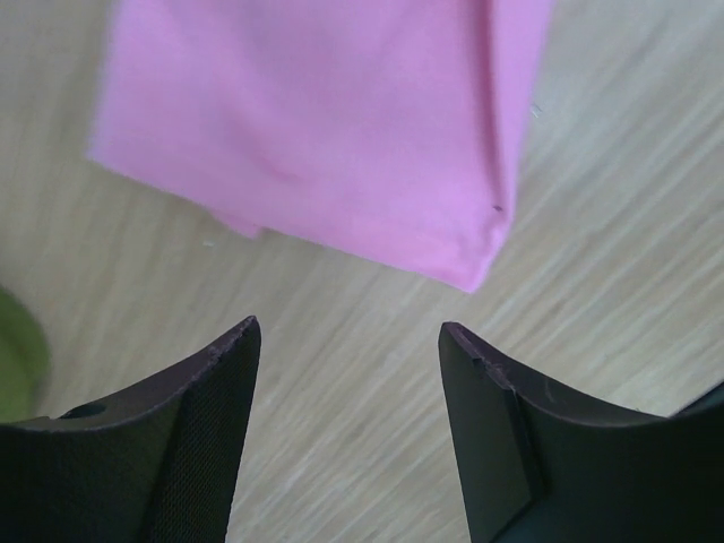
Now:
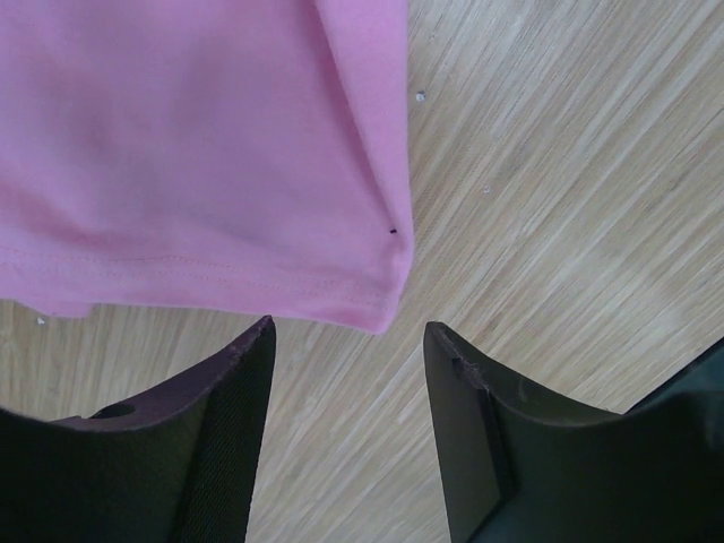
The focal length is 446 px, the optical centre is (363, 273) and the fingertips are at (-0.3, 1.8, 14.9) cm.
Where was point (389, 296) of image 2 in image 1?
[484, 261]
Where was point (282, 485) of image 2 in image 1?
[343, 442]
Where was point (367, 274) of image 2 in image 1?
[469, 241]
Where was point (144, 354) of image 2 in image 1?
[274, 283]
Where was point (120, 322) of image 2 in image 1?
[269, 251]
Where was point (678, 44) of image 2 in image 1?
out of view
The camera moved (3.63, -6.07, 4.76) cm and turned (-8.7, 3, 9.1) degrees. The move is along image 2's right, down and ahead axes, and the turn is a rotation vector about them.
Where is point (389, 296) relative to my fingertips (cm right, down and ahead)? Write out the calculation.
In image 1: (484, 261)
Lens distortion: small
With the camera's turn undone = (484, 261) rotated by (8.7, -3, -9.1) degrees = (453, 176)
Parallax in y = 176 − 296 = -120 px
Pixels from centre = 176 − 273 = -97 px
Depth = (focal length × move down − pixels from centre × move ahead) / parallax = (446 × (-6.07) − (-97) × 4.76) / (-120) = (-2707.22 − (-461.72)) / (-120) = -2245.5 / (-120) = 18.7 cm
Right of the camera = (x − centre x) × depth / focal length = (389 − 363) × 18.7 / 446 = 1.1 cm
Down from the camera = (y − centre y) × depth / focal length = (296 − 273) × 18.7 / 446 = 1.0 cm
Offset = (right, down, depth) − fingertips = (1.1, 1.0, 18.7) − (-0.3, 1.8, 14.9) = (1.4, -0.8, 3.8) cm
Between the fingers? no
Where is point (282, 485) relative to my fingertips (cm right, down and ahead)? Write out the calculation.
In image 1: (343, 442)
Lens distortion: small
With the camera's turn undone = (343, 442) rotated by (8.7, -3, -9.1) degrees = (342, 372)
Parallax in y = 372 − 485 = -113 px
Pixels from centre = 372 − 273 = 99 px
Depth = (focal length × move down − pixels from centre × move ahead) / parallax = (446 × (-6.07) − 99 × 4.76) / (-113) = (-2707.22 − 471.24) / (-113) = -3178.46 / (-113) = 28.1 cm
Right of the camera = (x − centre x) × depth / focal length = (282 − 363) × 28.1 / 446 = -5.1 cm
Down from the camera = (y − centre y) × depth / focal length = (485 − 273) × 28.1 / 446 = 13.4 cm
Offset = (right, down, depth) − fingertips = (-5.1, 13.4, 28.1) − (-0.3, 1.8, 14.9) = (-4.8, 11.6, 13.2) cm
Between the fingers? no
